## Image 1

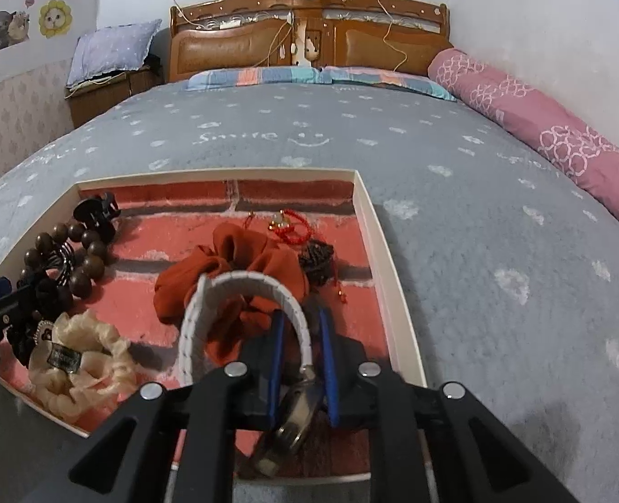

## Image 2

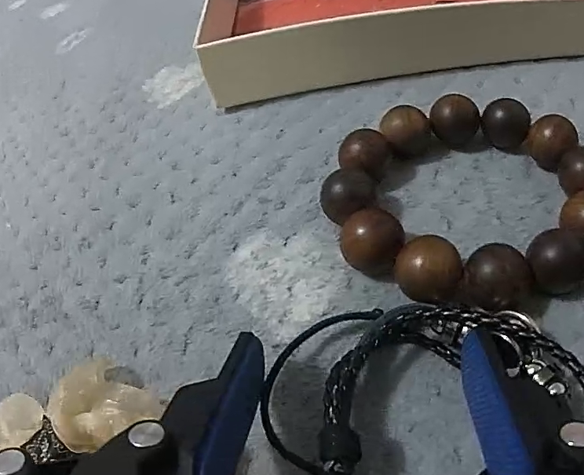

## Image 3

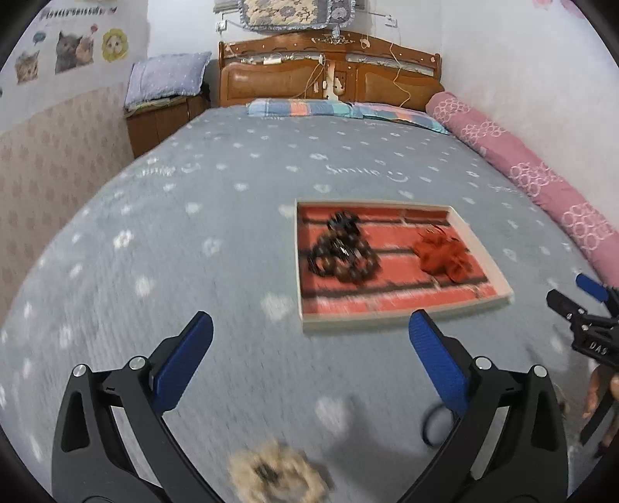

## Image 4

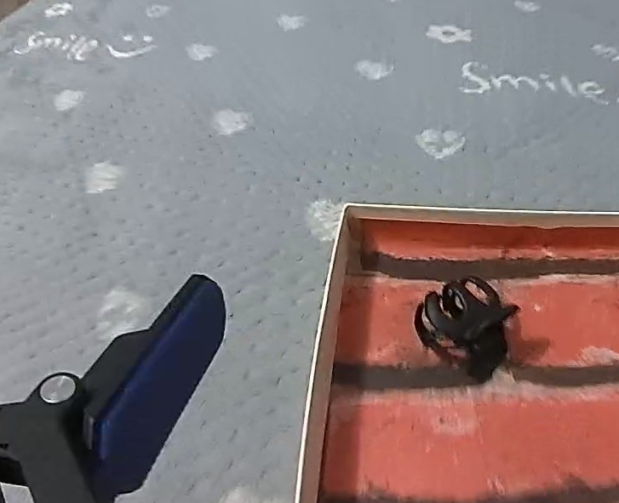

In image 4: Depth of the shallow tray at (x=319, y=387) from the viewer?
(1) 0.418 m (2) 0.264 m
(2)
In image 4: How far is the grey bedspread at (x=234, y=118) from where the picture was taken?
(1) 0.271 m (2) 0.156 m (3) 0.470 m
(3)
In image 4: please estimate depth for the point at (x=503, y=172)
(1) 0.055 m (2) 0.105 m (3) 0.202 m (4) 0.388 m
(4)
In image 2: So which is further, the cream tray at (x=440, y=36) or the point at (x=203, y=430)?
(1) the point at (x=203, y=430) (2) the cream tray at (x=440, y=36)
(2)
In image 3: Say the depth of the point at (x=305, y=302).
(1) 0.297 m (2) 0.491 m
(1)
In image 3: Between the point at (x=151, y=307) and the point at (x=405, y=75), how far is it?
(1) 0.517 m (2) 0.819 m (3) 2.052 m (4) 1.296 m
(3)
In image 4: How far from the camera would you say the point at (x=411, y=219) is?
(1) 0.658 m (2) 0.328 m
(2)
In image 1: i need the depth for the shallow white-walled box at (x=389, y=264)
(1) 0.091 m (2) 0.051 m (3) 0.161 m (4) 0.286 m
(3)
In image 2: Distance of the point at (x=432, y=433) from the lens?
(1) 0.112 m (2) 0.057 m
(1)
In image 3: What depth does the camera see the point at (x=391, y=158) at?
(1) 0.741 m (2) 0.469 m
(1)
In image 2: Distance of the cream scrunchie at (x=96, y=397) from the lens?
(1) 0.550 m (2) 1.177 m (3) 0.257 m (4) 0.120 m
(4)
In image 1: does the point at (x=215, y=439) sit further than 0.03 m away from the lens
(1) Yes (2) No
(1)
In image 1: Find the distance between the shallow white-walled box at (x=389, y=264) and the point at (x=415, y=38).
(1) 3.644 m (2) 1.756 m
(2)
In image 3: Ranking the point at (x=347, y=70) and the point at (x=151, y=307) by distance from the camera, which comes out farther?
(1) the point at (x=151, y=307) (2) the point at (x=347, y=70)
(2)
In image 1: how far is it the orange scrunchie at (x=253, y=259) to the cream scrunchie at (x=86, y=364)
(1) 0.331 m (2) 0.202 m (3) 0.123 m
(3)
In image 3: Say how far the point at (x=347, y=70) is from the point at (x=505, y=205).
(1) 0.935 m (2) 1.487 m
(2)
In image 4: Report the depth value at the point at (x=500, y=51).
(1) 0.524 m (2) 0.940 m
(1)
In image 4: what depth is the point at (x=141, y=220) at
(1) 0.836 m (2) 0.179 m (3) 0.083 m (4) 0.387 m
(4)
